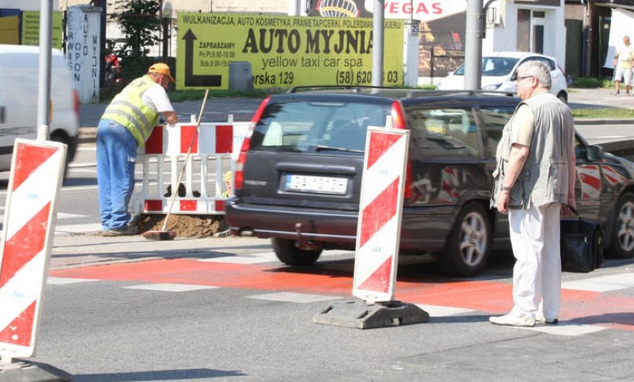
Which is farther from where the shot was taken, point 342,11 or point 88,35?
point 342,11

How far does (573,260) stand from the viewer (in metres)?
9.65

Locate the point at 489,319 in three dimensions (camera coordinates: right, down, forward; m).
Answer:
(1.19, 0.88, 8.77)

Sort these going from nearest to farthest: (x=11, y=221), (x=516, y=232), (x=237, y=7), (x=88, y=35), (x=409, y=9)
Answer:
(x=11, y=221) → (x=516, y=232) → (x=88, y=35) → (x=409, y=9) → (x=237, y=7)

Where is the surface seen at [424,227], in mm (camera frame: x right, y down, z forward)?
(888, 304, 10463)

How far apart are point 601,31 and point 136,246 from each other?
42.9 metres

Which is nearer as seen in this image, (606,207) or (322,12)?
(606,207)

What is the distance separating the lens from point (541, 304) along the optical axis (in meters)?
8.70

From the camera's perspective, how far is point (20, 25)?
114ft

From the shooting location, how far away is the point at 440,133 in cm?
1078

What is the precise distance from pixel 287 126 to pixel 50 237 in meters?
4.61

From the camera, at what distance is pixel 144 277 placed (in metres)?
10.8

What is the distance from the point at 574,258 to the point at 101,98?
77.5 feet

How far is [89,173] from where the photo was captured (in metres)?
20.3

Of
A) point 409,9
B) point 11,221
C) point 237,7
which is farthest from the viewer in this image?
point 237,7

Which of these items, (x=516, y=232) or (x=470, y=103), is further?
(x=470, y=103)

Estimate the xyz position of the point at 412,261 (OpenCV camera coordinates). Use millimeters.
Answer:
(909, 671, 12082)

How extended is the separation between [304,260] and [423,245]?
1.56m

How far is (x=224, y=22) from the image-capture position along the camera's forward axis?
34.4 m

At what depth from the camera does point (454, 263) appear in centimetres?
1084

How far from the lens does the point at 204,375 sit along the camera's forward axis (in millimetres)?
6950

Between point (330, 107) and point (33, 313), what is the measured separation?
467cm

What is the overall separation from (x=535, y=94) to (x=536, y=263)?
44.5 inches
